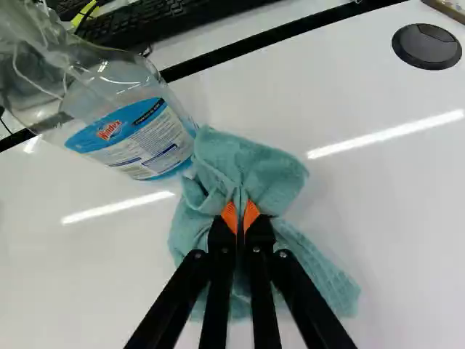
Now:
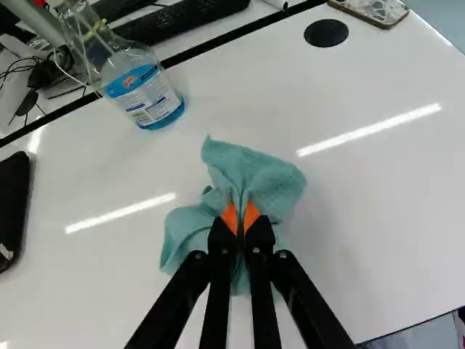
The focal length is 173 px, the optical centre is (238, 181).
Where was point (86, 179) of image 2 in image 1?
[57, 248]
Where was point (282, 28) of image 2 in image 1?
[354, 30]
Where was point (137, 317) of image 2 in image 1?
out of view
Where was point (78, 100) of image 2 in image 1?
[52, 118]
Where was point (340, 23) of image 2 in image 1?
[447, 34]
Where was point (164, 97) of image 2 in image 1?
[174, 144]
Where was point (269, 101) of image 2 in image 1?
[342, 154]
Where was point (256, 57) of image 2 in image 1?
[316, 75]
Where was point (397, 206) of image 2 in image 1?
out of view
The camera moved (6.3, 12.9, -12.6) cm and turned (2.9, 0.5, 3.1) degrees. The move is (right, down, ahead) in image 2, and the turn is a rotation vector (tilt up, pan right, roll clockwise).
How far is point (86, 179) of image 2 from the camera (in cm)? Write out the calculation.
Match in image 1: (57, 248)
Lens distortion: too large to triangulate
Estimated depth ≈ 36.3 cm
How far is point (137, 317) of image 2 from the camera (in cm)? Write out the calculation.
Match in image 1: out of view, so can't triangulate
Estimated depth ≈ 25.1 cm
